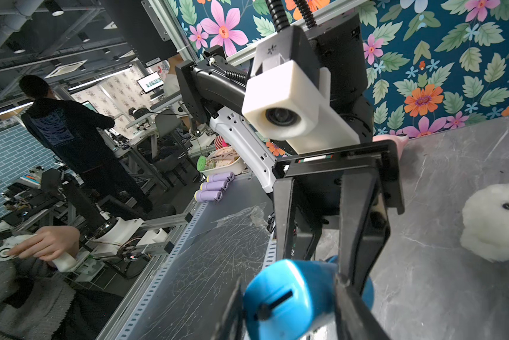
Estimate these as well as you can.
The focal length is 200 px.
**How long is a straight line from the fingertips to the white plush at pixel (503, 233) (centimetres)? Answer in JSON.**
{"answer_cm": 35.9}

